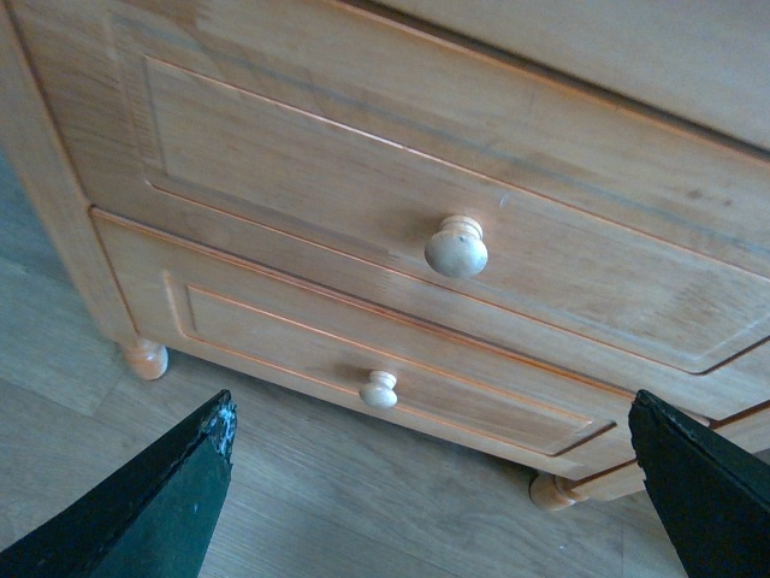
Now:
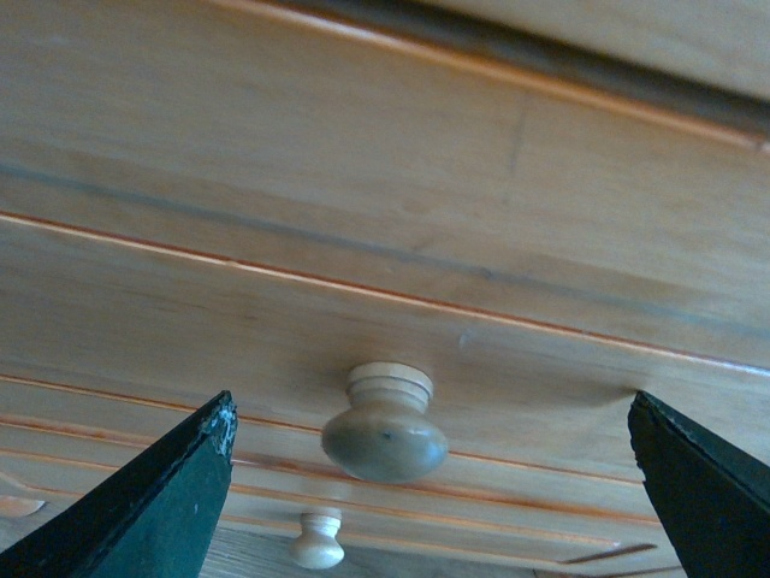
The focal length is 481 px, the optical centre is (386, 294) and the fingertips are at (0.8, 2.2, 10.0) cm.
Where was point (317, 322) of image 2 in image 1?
[433, 185]
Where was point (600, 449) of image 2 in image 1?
[571, 299]
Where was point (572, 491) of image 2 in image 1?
[556, 347]
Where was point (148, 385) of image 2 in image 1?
[324, 228]
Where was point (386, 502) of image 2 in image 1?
[433, 355]
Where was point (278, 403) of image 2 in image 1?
[394, 246]
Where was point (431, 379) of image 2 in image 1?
[482, 229]
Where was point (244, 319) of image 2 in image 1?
[399, 181]
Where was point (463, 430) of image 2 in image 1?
[494, 276]
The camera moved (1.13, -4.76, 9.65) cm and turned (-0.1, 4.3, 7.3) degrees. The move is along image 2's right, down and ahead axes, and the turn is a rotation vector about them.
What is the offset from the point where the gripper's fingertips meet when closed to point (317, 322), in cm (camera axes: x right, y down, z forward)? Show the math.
In image 1: (433, 185)
Lens distortion: small
With the camera's turn undone = (433, 185) rotated by (0.1, -4.3, -7.3) degrees = (383, 182)
Shift in y = 182 − 322 = -140 px
Pixels from centre = 182 − 294 = -112 px
Depth = (focal length × move down − pixels from centre × move ahead) / shift = (481 × (-4.76) − (-112) × 9.65) / (-140) = (-2289.56 − (-1080.8)) / (-140) = -1208.76 / (-140) = 8.6 cm
Right of the camera = (x − centre x) × depth / focal length = (317 − 386) × 8.6 / 481 = -1.2 cm
Down from the camera = (y − centre y) × depth / focal length = (322 − 294) × 8.6 / 481 = 0.5 cm
Offset = (right, down, depth) − fingertips = (-1.2, 0.5, 8.6) − (0.8, 2.2, 10.0) = (-2.0, -1.7, -1.4) cm
Is that point where the fingertips would close? no
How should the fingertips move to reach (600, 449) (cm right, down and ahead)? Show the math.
In image 1: (571, 299)
Lens distortion: small
With the camera's turn undone = (571, 299) rotated by (0.1, -4.3, -7.3) degrees = (530, 277)
Shift in y = 277 − 449 = -172 px
Pixels from centre = 277 − 294 = -17 px
Depth = (focal length × move down − pixels from centre × move ahead) / shift = (481 × (-4.76) − (-17) × 9.65) / (-172) = (-2289.56 − (-164.05)) / (-172) = -2125.51 / (-172) = 12.4 cm
Right of the camera = (x − centre x) × depth / focal length = (600 − 386) × 12.4 / 481 = 5.5 cm
Down from the camera = (y − centre y) × depth / focal length = (449 − 294) × 12.4 / 481 = 4.0 cm
Offset = (right, down, depth) − fingertips = (5.5, 4.0, 12.4) − (0.8, 2.2, 10.0) = (4.7, 1.8, 2.4) cm
Is that point where the fingertips would close? no
